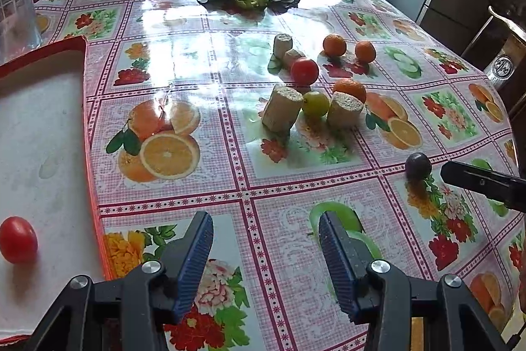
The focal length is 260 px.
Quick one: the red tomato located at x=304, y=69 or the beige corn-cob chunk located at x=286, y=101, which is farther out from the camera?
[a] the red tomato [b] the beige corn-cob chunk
[a] the red tomato
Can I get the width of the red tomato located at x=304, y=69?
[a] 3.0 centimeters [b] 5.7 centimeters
[a] 3.0 centimeters
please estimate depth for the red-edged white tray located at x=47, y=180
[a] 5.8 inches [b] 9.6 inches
[a] 5.8 inches
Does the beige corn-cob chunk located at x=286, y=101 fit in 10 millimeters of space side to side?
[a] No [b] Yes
[a] No
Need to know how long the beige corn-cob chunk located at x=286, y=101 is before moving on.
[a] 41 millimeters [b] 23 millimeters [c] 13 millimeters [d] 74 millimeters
[a] 41 millimeters
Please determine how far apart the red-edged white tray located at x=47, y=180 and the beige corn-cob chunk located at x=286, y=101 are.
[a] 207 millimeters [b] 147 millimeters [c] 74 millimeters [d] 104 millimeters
[a] 207 millimeters
